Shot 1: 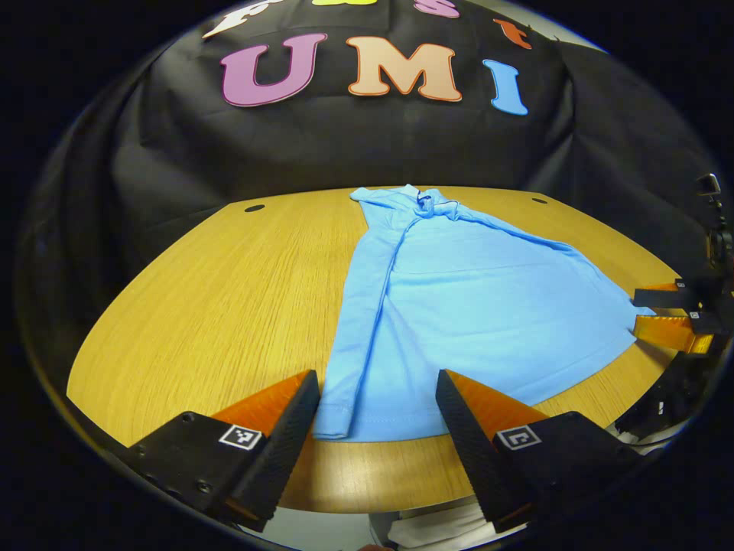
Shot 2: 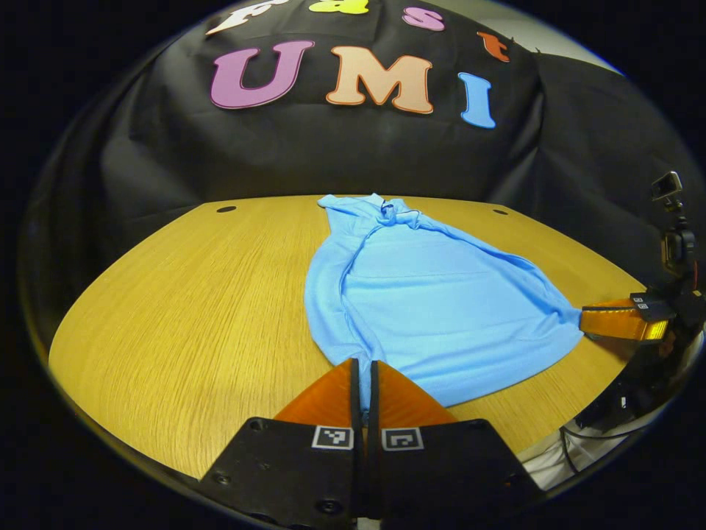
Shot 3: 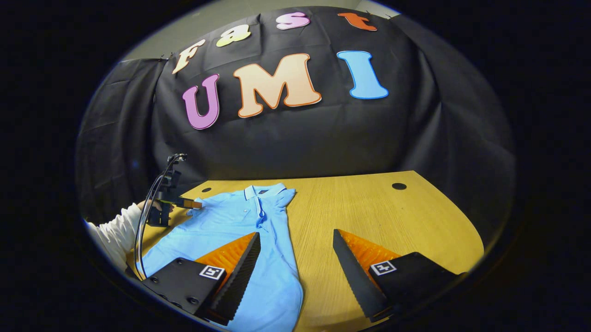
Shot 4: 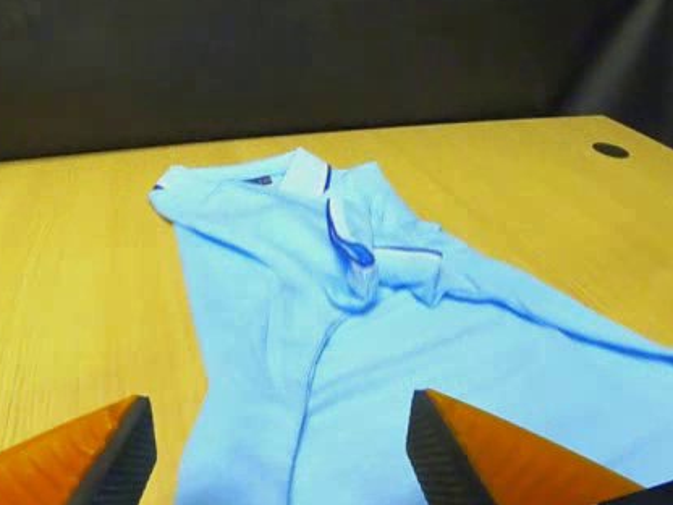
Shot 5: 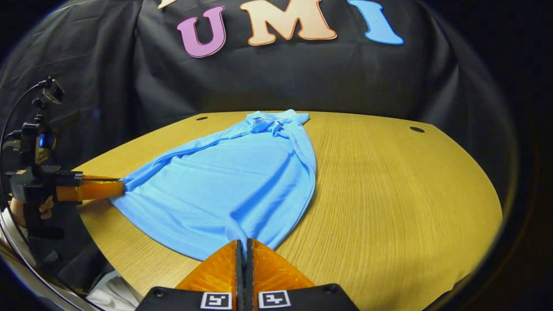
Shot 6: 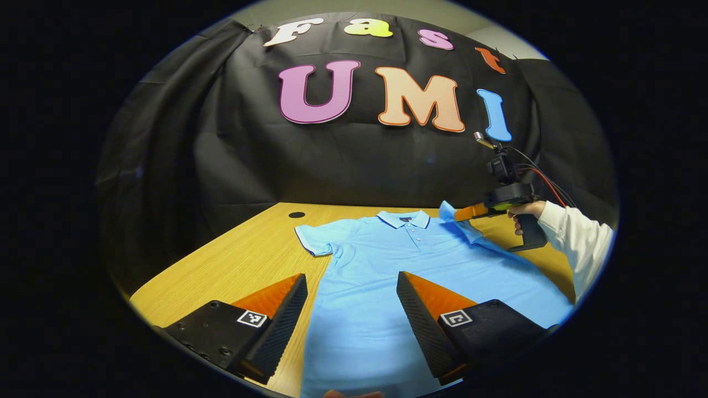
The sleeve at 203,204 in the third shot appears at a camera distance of 481 millimeters.
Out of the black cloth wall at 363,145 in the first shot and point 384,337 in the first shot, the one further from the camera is the black cloth wall at 363,145 in the first shot.
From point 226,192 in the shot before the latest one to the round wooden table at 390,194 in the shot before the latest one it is 233 millimeters.
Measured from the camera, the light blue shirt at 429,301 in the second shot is 226 millimeters away.
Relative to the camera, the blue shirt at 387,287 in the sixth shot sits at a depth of 228 millimeters.
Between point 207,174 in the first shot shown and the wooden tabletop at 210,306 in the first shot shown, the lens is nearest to the wooden tabletop at 210,306 in the first shot shown.
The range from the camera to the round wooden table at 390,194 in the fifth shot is 211 millimeters.
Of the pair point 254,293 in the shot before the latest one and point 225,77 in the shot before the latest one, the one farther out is point 225,77 in the shot before the latest one.
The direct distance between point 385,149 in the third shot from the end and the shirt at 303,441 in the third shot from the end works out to 399 millimeters.
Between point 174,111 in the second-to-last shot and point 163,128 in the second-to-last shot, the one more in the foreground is point 163,128 in the second-to-last shot.
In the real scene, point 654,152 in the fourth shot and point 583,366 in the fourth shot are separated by 482 millimeters, point to point.
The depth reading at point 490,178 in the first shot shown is 671 millimeters.
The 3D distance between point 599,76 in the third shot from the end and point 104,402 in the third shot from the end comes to 795 millimeters.
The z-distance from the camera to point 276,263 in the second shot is 287 millimeters.
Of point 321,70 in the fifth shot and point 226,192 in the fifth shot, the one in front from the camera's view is point 226,192 in the fifth shot.
